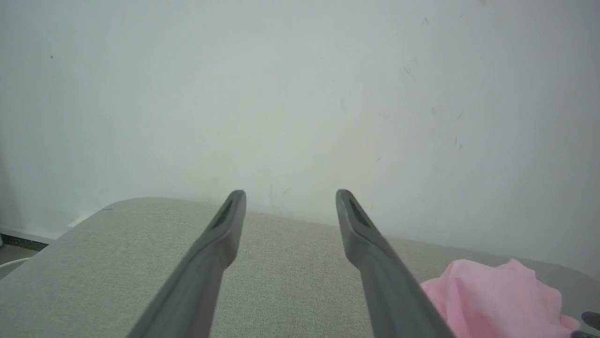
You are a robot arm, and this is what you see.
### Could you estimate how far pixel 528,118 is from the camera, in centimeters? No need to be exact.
51

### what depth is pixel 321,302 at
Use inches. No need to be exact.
11

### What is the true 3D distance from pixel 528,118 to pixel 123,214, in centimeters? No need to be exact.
85

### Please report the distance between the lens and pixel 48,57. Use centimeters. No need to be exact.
48

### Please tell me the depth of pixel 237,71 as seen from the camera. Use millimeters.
491

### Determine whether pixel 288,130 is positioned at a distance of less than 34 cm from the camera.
no

